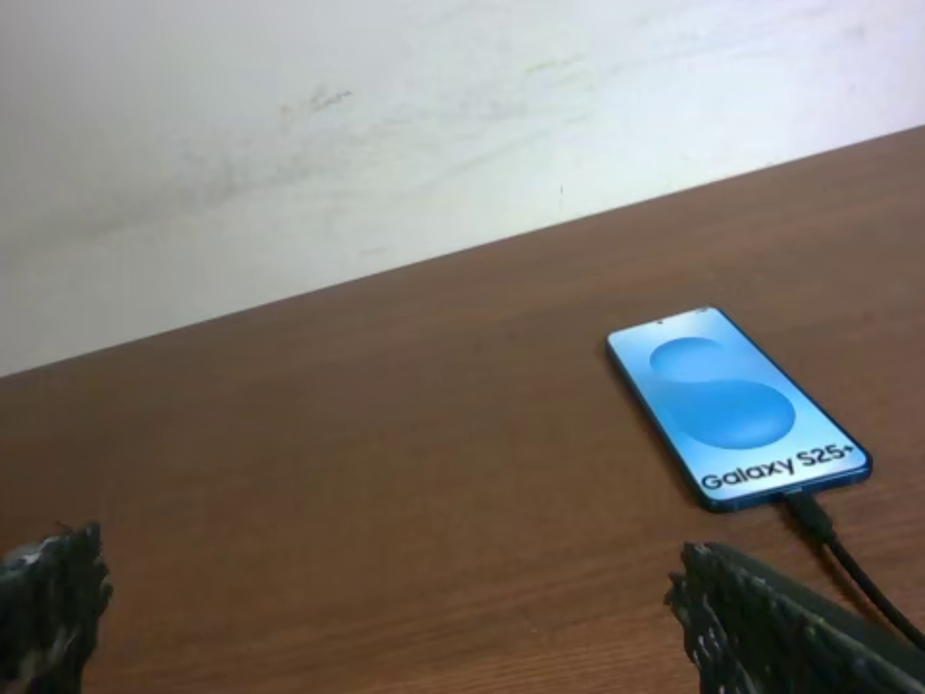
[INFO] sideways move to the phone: 17 cm right
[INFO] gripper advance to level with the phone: 18 cm
